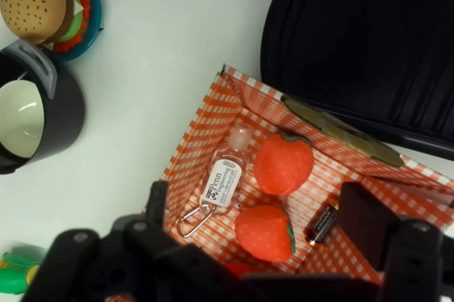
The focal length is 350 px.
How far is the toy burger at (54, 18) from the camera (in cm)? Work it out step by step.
Actual size: about 8.8 cm
Opposite edges: (3, 18), (100, 18)
Apparent size = 100 - 3 = 97 px
Depth = focal length * actual size / apparent size = 350 * 8.8 / 97 = 31.8 cm
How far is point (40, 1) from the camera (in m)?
0.31
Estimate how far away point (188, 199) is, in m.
0.36
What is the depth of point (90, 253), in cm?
10.4
